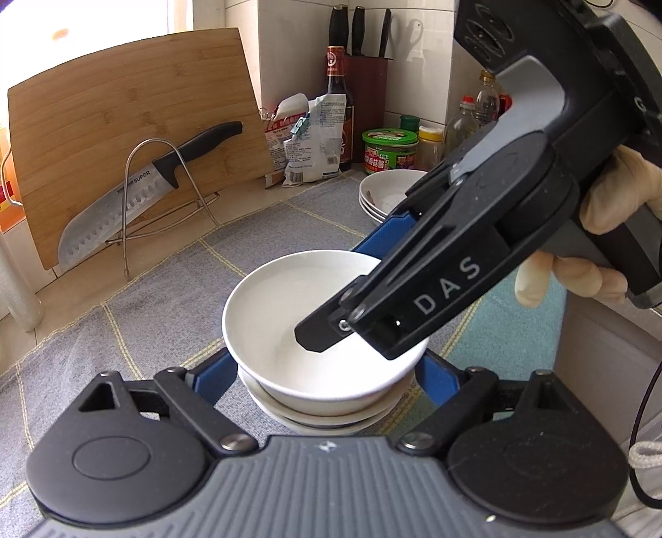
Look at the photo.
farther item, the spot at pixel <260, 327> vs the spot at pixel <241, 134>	The spot at pixel <241, 134>.
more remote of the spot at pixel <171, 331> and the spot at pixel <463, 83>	The spot at pixel <463, 83>.
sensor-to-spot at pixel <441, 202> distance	10 cm.
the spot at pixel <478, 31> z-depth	9 cm.
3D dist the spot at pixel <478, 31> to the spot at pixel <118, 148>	38 cm.
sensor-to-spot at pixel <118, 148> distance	29 cm.
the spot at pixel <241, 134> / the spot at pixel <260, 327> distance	33 cm.
